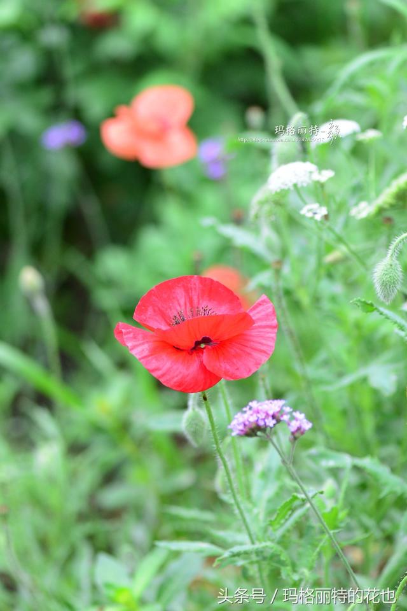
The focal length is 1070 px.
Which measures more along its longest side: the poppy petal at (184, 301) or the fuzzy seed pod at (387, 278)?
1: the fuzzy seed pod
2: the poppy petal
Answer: 2
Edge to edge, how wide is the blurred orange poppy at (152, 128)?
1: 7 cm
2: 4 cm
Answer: 1
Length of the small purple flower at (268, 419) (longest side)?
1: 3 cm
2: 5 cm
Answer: 1
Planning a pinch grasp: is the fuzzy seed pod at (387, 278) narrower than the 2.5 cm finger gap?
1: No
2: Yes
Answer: 2
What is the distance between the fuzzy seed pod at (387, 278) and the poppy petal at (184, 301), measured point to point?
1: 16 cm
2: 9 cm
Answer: 2
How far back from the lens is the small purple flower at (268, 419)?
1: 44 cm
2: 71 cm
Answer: 1
